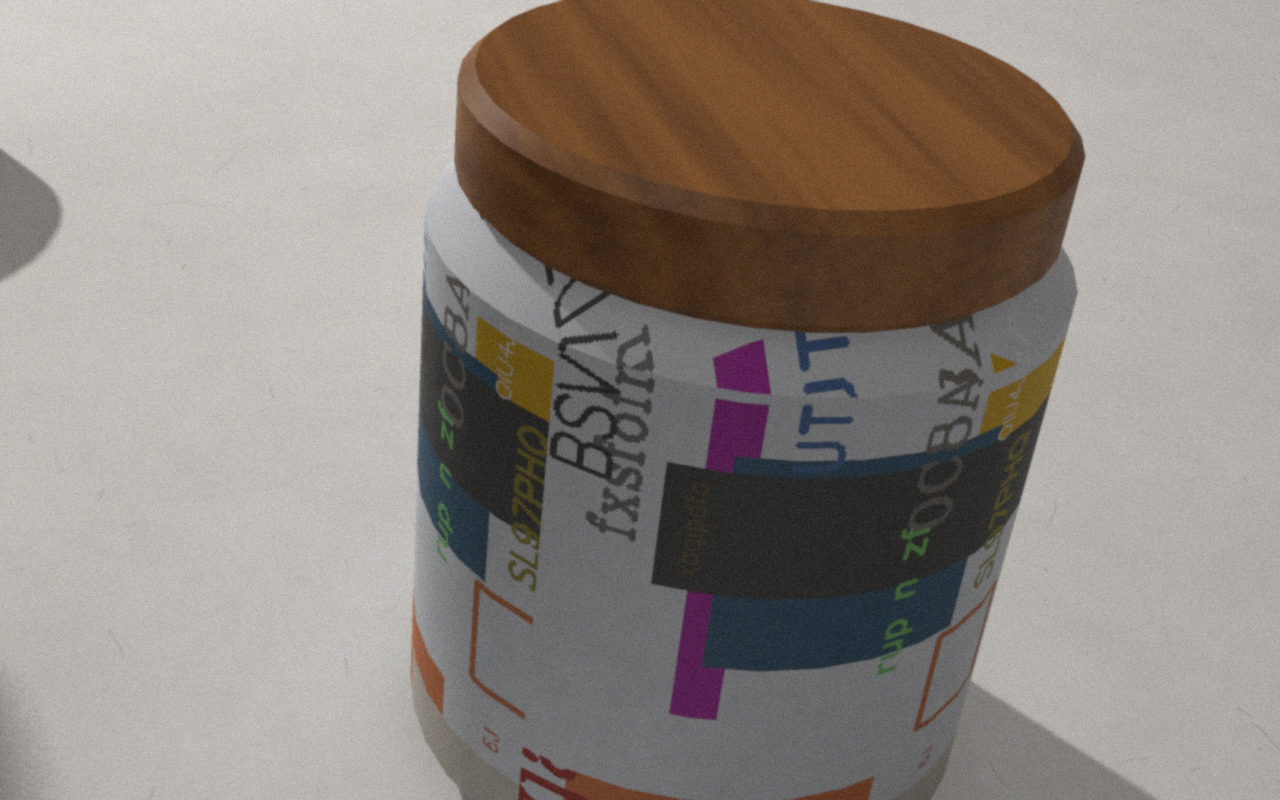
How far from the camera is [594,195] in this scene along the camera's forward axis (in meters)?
0.169

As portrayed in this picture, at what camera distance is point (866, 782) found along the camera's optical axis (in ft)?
0.689

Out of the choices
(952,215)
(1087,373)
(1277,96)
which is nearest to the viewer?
(952,215)

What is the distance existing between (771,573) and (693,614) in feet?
0.036

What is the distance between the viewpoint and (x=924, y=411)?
17.7 cm

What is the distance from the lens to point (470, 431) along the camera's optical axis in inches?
7.62

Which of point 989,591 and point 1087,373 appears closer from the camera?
point 989,591

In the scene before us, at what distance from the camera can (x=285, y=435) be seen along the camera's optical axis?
30.5 cm

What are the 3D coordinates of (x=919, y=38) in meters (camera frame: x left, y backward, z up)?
(-0.039, -0.218, 0.050)

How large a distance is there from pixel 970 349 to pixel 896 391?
1.2 cm

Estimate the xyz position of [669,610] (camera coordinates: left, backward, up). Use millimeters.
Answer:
(-4, -188, -25)

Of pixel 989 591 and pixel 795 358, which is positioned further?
pixel 989 591

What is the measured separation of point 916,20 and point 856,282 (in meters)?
0.434

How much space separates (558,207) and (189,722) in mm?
112

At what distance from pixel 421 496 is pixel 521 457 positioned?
33mm

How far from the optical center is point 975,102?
19.8cm

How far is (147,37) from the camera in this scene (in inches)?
18.98

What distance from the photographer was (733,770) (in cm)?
20.1

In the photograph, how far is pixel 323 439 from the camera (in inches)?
12.03

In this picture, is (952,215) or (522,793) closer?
(952,215)

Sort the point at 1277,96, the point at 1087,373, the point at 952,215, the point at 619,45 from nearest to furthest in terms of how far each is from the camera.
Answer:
the point at 952,215 → the point at 619,45 → the point at 1087,373 → the point at 1277,96

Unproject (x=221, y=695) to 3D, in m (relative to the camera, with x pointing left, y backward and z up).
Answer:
(0.065, -0.243, -0.046)
